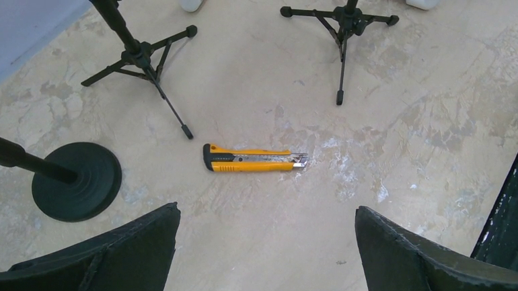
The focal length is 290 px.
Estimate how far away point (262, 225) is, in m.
0.386
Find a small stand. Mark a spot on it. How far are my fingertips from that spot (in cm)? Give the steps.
Where the fingertips would meet: at (267, 211), depth ≈ 14.8 cm
Small stand: at (77, 179), depth ≈ 37.6 cm
Forward = object depth - fingertip depth = 37.6 - 14.8 = 22.8 cm
Right of the fingertips ≈ -26.2 cm
Down from the fingertips ≈ -0.3 cm
Distance = √(forward² + right² + down²) = √(22.8² + (-26.2)² + (-0.3)²) = 34.7 cm
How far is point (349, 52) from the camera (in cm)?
47.3
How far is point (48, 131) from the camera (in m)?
0.414
